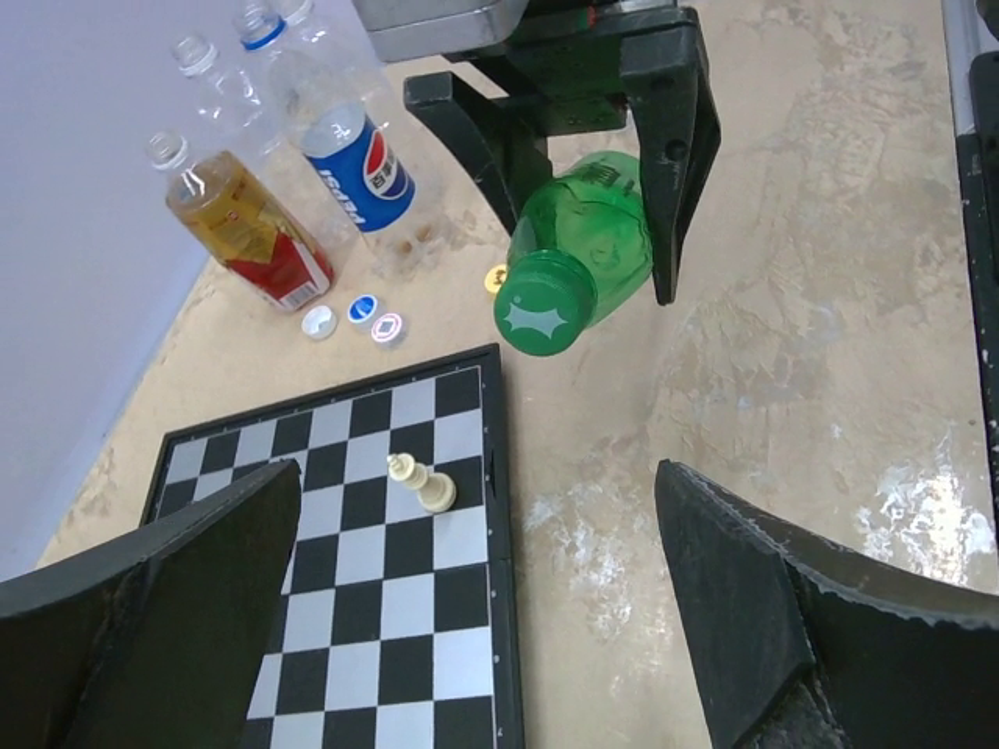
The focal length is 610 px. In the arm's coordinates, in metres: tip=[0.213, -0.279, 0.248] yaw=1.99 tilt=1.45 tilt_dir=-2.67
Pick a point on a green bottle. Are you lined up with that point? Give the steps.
Green bottle: at (581, 248)
Where the gripper would land if it went straight down: (658, 646)
Gap right in the image ≈ 0.026 m, ignoring height (the point only appears left of the landing spot because of the viewpoint)
Gap up in the image ≈ 0.093 m
Image right, in the arm's axes = (cos(yaw), sin(yaw)) = (cos(1.99), sin(1.99)) = (-0.407, 0.913)
Image up, in the arm's axes = (-sin(yaw), cos(yaw)) = (-0.913, -0.407)
Move = gap right × image right + gap up × image up = 0.026 × (-0.407, 0.913) + 0.093 × (-0.913, -0.407) = (-0.095, -0.014) m
Goal = tip + move = (0.213, -0.279) + (-0.095, -0.014) = (0.118, -0.293) m
Length of the move = √((-0.095)² + (-0.014)²) = 0.096 m
Lined up (within 0.02 m)? 0.096 ≥ 0.02, so no
